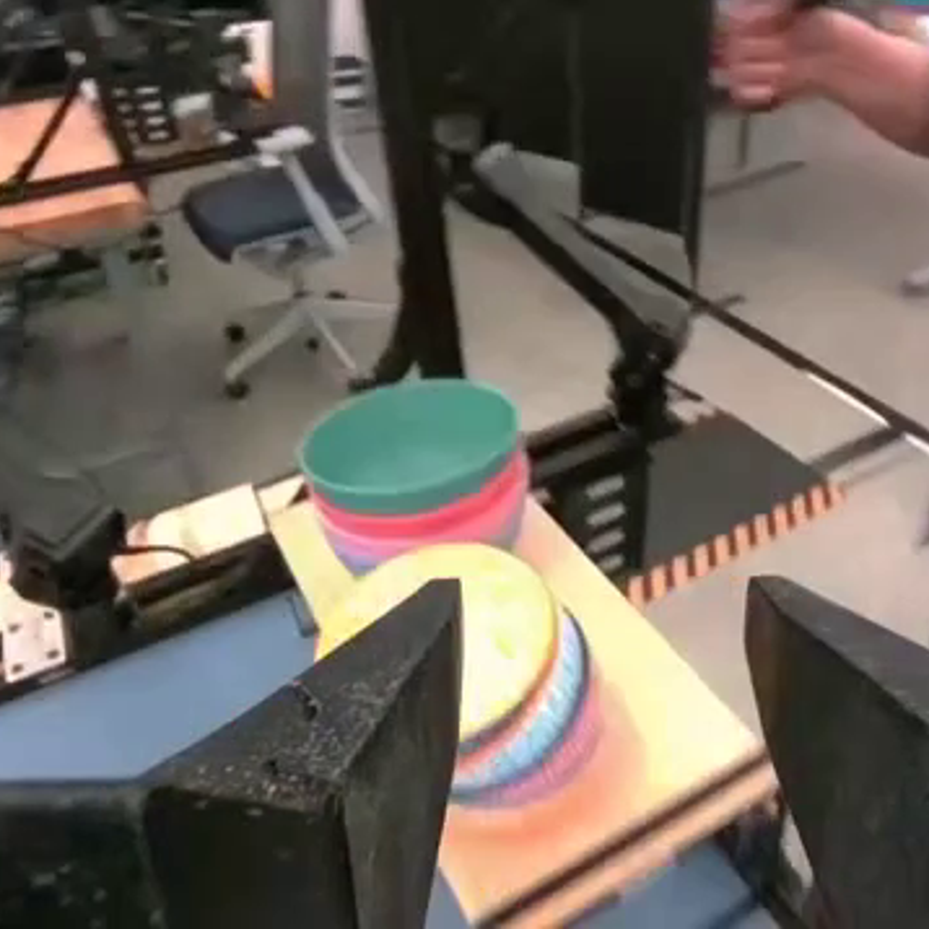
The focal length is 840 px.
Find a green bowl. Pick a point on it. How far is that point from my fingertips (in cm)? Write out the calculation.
Where the fingertips would meet: pixel (607, 617), depth: about 11.0 cm
Green bowl: pixel (408, 447), depth: about 62.9 cm
Ahead = object depth - fingertip depth = 62.9 - 11.0 = 51.9 cm
Right of the fingertips: about -10.0 cm
Down from the fingertips: about -3.6 cm
Straight-line distance = sqrt(ahead^2 + right^2 + down^2) = sqrt(51.9^2 + (-10.0)^2 + (-3.6)^2) = 53.0 cm
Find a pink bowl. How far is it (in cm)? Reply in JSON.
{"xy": [432, 522], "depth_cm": 54.0}
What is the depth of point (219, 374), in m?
2.686
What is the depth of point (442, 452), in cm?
62.7
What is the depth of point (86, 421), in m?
2.474
